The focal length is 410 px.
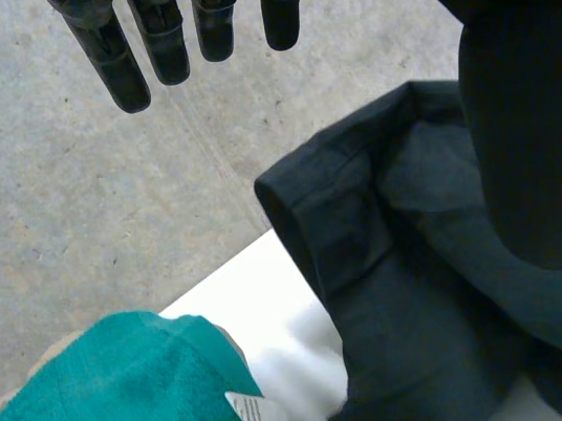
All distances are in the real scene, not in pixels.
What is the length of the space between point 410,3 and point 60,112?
2.147ft

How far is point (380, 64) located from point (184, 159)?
410 millimetres

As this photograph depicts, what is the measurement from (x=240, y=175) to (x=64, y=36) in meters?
0.307

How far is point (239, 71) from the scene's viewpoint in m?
0.648

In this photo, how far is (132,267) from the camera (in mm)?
600

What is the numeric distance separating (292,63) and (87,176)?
36.6cm

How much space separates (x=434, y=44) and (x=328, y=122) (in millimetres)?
305

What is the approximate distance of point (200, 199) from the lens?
63.5cm

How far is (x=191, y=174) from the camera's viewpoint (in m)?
0.627

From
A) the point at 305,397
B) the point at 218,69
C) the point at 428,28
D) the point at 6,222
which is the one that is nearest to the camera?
the point at 305,397

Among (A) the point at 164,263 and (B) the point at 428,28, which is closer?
(A) the point at 164,263

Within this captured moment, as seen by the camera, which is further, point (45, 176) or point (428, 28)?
point (428, 28)

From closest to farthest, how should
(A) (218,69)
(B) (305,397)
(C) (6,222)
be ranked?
(B) (305,397) < (C) (6,222) < (A) (218,69)

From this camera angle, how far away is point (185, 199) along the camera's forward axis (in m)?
0.625

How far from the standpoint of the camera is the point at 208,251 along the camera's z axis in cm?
64.4

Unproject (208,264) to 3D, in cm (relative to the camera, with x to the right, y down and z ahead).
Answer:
(-11.3, 8.3, 64.5)

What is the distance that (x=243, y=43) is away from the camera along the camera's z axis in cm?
64.8

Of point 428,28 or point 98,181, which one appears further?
point 428,28

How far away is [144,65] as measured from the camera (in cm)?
58.8

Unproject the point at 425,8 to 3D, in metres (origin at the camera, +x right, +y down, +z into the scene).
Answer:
(0.288, -0.404, 0.797)

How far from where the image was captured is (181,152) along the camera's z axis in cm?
61.9

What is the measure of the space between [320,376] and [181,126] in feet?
1.434

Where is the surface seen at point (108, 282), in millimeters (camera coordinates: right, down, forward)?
(-242, 101, 588)
